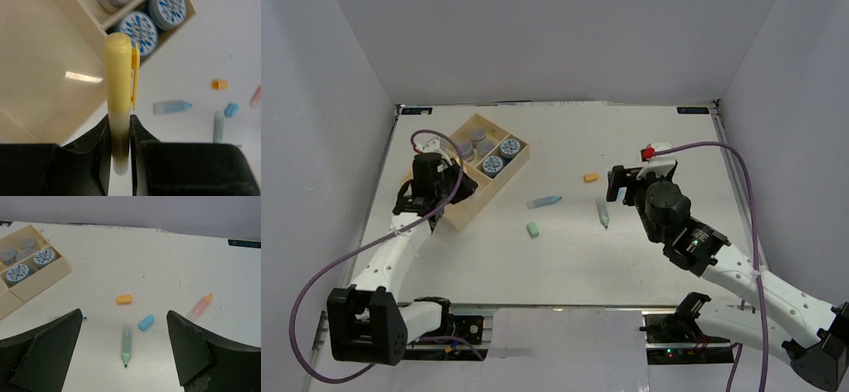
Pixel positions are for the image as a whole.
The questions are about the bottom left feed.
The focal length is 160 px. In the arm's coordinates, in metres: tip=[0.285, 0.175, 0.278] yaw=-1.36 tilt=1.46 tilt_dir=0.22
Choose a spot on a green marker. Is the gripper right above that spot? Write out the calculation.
Green marker: pixel (125, 344)
Spot straight below the gripper: (135, 364)
Error right in the picture ≈ -0.024 m
Error up in the picture ≈ 0.043 m
Picture right, in the arm's axes = (cos(yaw), sin(yaw)) = (cos(-1.36), sin(-1.36)) = (0.209, -0.978)
Picture up, in the arm's axes = (-sin(yaw), cos(yaw)) = (0.978, 0.209)
Move = error right × picture right + error up × picture up = -0.024 × (0.209, -0.978) + 0.043 × (0.978, 0.209) = (0.037, 0.032) m
Goal = tip + move = (0.285, 0.175) + (0.037, 0.032) = (0.322, 0.207) m
Distance to move = √(0.037² + 0.032²) = 0.049 m
Lined up (within 0.02 m)? 0.049 ≥ 0.02, so no
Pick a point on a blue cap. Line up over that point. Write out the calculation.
Blue cap: pixel (146, 323)
Spot straight below the gripper: (135, 364)
Error right in the picture ≈ 0.029 m
Error up in the picture ≈ 0.093 m
Picture right, in the arm's axes = (cos(yaw), sin(yaw)) = (cos(-1.36), sin(-1.36)) = (0.209, -0.978)
Picture up, in the arm's axes = (-sin(yaw), cos(yaw)) = (0.978, 0.209)
Move = error right × picture right + error up × picture up = 0.029 × (0.209, -0.978) + 0.093 × (0.978, 0.209) = (0.097, -0.009) m
Goal = tip + move = (0.285, 0.175) + (0.097, -0.009) = (0.382, 0.166) m
Distance to move = √(0.097² + (-0.009)²) = 0.097 m
Lined up before moving (within 0.02 m)? 0.097 ≥ 0.02, so no
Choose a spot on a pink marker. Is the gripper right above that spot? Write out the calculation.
Pink marker: pixel (200, 306)
Spot straight below the gripper: (135, 364)
Error right in the picture ≈ 0.173 m
Error up in the picture ≈ 0.139 m
Picture right, in the arm's axes = (cos(yaw), sin(yaw)) = (cos(-1.36), sin(-1.36)) = (0.209, -0.978)
Picture up, in the arm's axes = (-sin(yaw), cos(yaw)) = (0.978, 0.209)
Move = error right × picture right + error up × picture up = 0.173 × (0.209, -0.978) + 0.139 × (0.978, 0.209) = (0.172, -0.140) m
Goal = tip + move = (0.285, 0.175) + (0.172, -0.140) = (0.457, 0.035) m
Distance to move = √(0.172² + (-0.140)²) = 0.222 m
Lined up (within 0.02 m)? 0.222 ≥ 0.02, so no
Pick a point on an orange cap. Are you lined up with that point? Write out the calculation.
Orange cap: pixel (123, 299)
Spot straight below the gripper: (135, 364)
Error right in the picture ≈ -0.029 m
Error up in the picture ≈ 0.163 m
Picture right, in the arm's axes = (cos(yaw), sin(yaw)) = (cos(-1.36), sin(-1.36)) = (0.209, -0.978)
Picture up, in the arm's axes = (-sin(yaw), cos(yaw)) = (0.978, 0.209)
Move = error right × picture right + error up × picture up = -0.029 × (0.209, -0.978) + 0.163 × (0.978, 0.209) = (0.153, 0.062) m
Goal = tip + move = (0.285, 0.175) + (0.153, 0.062) = (0.438, 0.237) m
Distance to move = √(0.153² + 0.062²) = 0.165 m
Lined up (within 0.02 m)? 0.165 ≥ 0.02, so no
